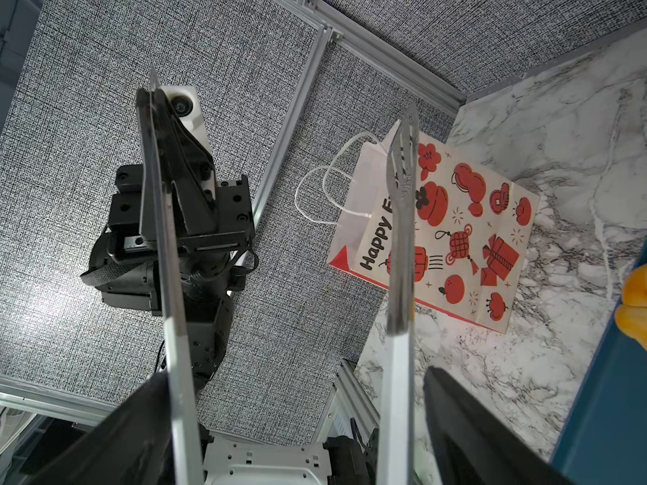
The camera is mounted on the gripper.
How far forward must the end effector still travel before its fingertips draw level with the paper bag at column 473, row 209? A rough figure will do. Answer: Projected onto the approach axis, the distance from the fingertips to the paper bag at column 473, row 209 comes to 0.31 metres.
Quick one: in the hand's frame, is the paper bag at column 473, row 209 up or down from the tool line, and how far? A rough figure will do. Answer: The up/down offset of the paper bag at column 473, row 209 from the tool axis, in the end effector's frame, is 0.06 metres down.
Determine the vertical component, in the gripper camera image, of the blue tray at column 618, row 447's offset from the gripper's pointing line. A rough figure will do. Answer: In the tool frame, the up-or-down offset from the tool line to the blue tray at column 618, row 447 is 0.20 metres down.
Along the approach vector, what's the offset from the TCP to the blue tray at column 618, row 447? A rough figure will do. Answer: The forward distance from the fingertips along the tool axis to the blue tray at column 618, row 447 is 0.09 metres.
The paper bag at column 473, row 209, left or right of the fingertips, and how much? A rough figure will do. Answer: Measured sideways from the fingers, the position of the paper bag at column 473, row 209 is 0.25 metres right.
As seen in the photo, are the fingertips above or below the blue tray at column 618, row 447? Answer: The fingertips appear above the blue tray at column 618, row 447 in the photo.
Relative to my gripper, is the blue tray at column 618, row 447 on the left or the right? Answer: To center on the blue tray at column 618, row 447, the arm must translate right.
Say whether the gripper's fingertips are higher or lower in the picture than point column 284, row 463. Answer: The gripper's fingertips are higher in the picture.
